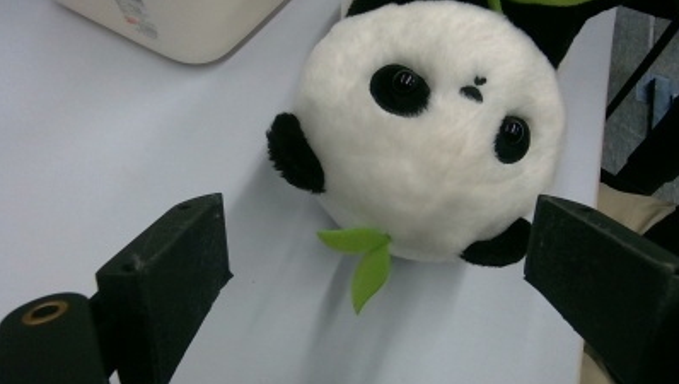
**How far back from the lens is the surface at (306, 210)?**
Its depth is about 9.0 inches.

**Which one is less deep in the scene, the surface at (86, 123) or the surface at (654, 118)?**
I'd say the surface at (86, 123).

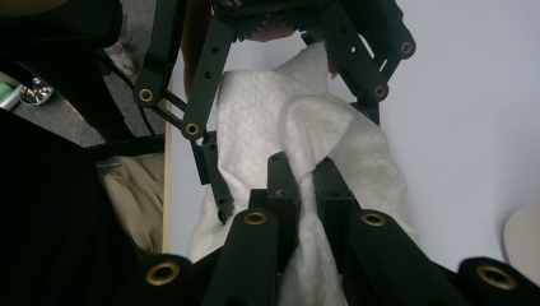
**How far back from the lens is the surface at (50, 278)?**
Its depth is about 10.6 inches.

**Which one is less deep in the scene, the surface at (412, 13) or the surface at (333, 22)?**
I'd say the surface at (333, 22).

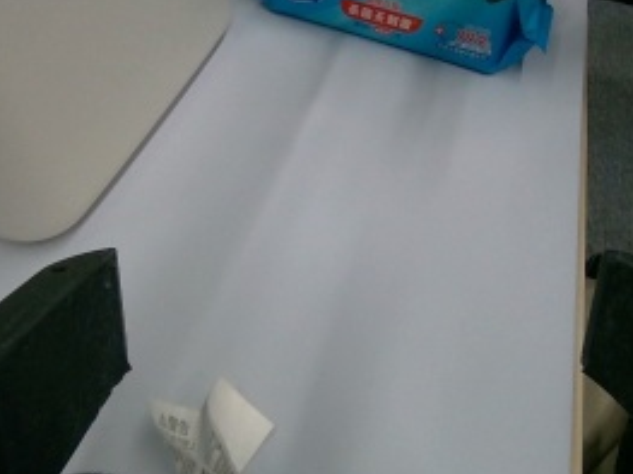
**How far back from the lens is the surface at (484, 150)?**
Its depth is about 13.9 inches.

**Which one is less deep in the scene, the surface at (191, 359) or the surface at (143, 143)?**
I'd say the surface at (191, 359).

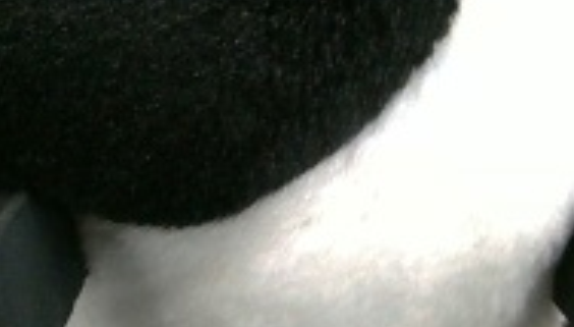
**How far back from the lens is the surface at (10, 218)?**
Its depth is about 2.8 inches.

